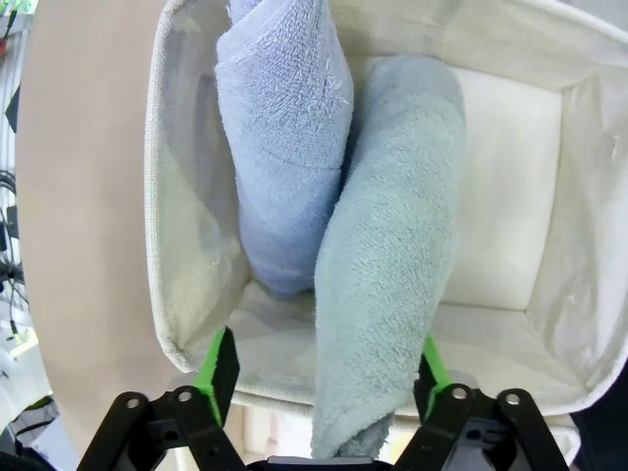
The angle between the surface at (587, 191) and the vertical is 2°.
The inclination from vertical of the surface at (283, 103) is 50°.
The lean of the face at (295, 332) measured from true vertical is 2°.
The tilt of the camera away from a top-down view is 16°.
